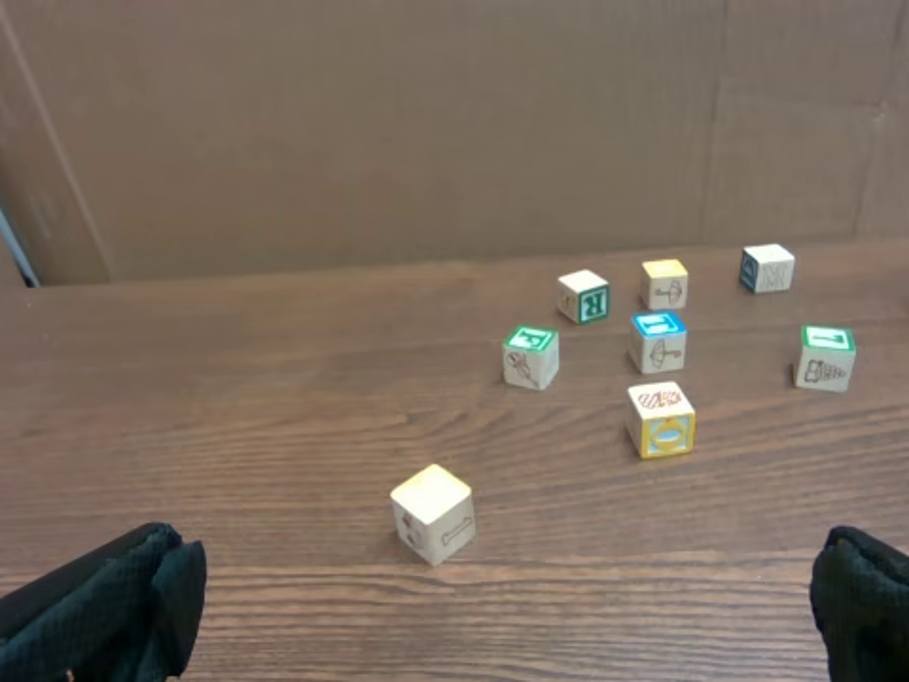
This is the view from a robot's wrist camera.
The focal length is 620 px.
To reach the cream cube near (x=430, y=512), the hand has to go left.
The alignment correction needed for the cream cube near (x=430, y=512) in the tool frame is 2.6 cm left and 12.7 cm down.
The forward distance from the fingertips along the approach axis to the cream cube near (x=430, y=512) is 15.5 cm.
